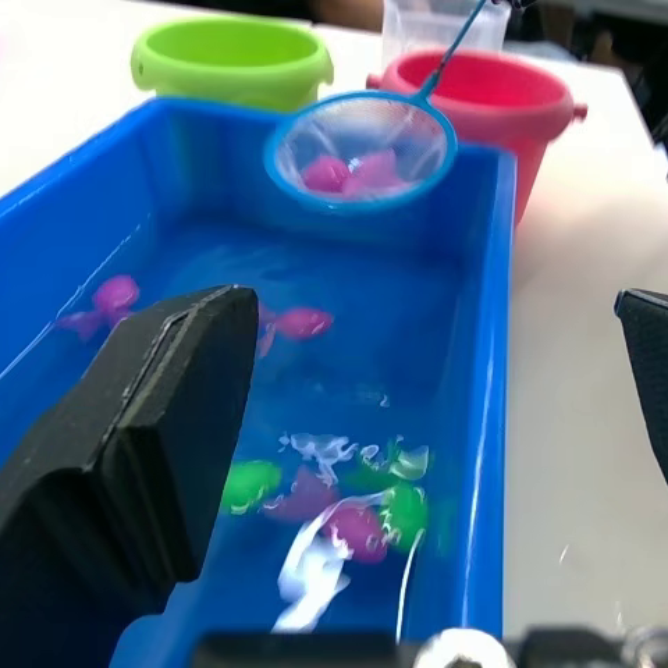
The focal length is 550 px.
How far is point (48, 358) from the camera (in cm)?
21.8
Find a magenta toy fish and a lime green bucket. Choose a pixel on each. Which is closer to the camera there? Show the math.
Magenta toy fish: at (355, 525), depth: about 16.8 cm
Lime green bucket: at (287, 75), depth: about 28.7 cm
Comparison: 16.8 < 28.7
Answer: magenta toy fish
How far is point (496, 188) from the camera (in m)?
0.227
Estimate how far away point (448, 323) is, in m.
0.261
